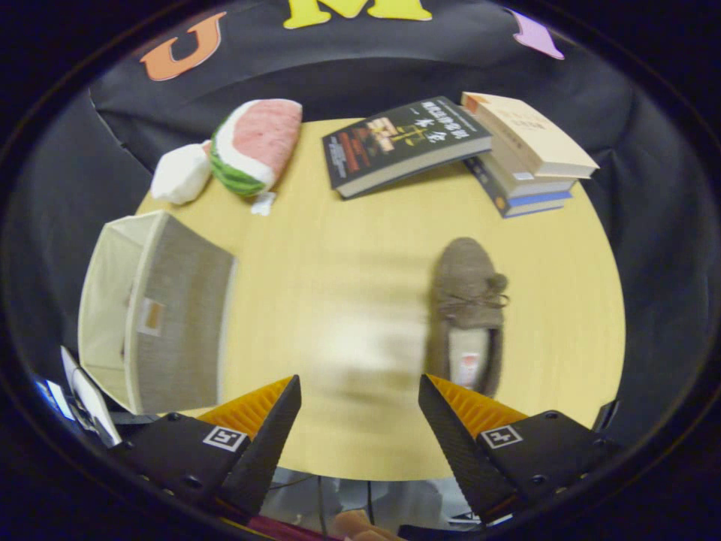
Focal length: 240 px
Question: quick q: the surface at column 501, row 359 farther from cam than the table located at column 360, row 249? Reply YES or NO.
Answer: NO

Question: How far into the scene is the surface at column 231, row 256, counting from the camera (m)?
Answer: 0.350 metres

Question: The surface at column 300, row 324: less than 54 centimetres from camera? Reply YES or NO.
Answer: YES

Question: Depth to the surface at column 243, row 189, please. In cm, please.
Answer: 34.5 centimetres

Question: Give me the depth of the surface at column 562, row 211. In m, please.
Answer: 0.340 metres

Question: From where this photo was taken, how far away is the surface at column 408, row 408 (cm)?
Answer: 25.4 centimetres

